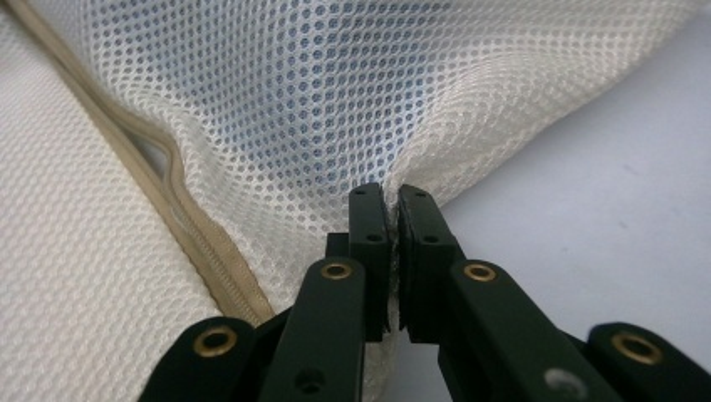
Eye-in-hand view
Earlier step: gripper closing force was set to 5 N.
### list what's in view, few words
white mesh fabric, tan zipper, black gripper, pale surface

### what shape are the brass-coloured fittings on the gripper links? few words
round rings

### Quick one: depth of the zipper seen at (193, 226), in cm?
approx. 11.0 centimeters

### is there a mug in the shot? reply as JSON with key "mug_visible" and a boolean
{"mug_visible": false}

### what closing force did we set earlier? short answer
5 N

